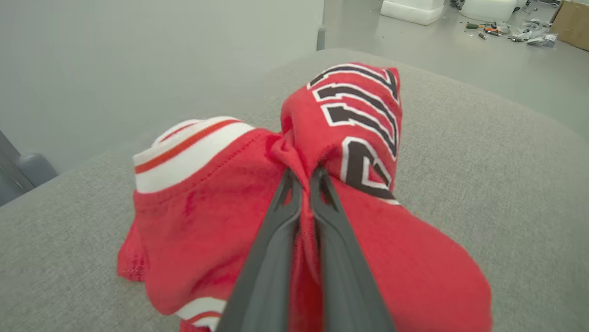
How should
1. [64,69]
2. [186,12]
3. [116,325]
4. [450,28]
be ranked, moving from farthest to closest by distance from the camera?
[450,28] → [186,12] → [64,69] → [116,325]

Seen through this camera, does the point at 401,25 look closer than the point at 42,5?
No

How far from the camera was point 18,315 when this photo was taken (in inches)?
6.20

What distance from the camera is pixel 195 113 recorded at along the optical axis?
33.2 centimetres

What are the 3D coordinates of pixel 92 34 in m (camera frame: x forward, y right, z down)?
(0.453, -0.368, -0.240)

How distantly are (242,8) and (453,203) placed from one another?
0.695 m

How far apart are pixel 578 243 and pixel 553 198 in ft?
0.167

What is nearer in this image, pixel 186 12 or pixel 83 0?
pixel 83 0

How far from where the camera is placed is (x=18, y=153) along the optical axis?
45.0 centimetres

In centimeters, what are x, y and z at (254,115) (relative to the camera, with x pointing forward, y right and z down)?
(32.2, -5.0, -6.3)

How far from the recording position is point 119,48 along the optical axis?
499mm

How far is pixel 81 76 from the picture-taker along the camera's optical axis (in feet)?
1.548

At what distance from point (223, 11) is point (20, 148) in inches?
20.28

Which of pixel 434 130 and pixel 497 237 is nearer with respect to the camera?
pixel 497 237

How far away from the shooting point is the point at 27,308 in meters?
0.161

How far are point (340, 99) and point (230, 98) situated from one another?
267mm

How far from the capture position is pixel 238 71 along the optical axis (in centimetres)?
76.9

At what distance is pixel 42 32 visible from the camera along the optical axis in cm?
39.8

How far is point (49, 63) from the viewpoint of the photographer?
1.396 feet

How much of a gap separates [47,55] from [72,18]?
76 millimetres

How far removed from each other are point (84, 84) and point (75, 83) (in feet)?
0.048

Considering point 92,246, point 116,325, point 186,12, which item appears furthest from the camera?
point 186,12

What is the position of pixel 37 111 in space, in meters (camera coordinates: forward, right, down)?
(0.445, -0.459, -0.097)
